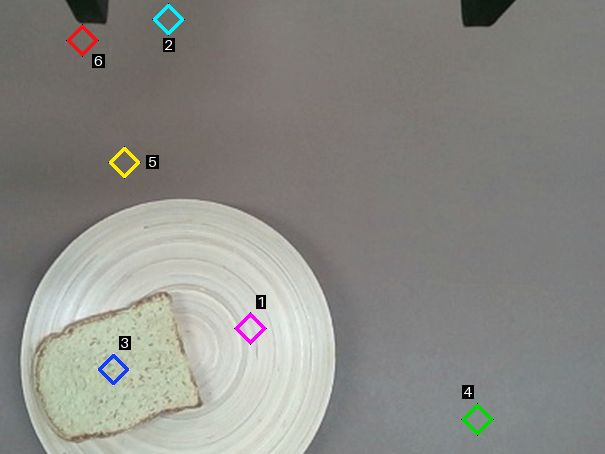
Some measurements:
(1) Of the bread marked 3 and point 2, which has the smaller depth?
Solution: Of the bread marked 3 and point 2, the shallower in depth is the bread marked 3.
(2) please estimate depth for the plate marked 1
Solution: The camera's distance to the plate marked 1 comes out to 0.611 m.
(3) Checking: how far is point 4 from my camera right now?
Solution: From where the picture was taken, point 4 is about 0.639 m away.
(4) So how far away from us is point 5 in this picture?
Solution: The picture puts point 5 at a depth of 0.644 m.
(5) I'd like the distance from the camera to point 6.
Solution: The depth of point 6 is 0.666 m.
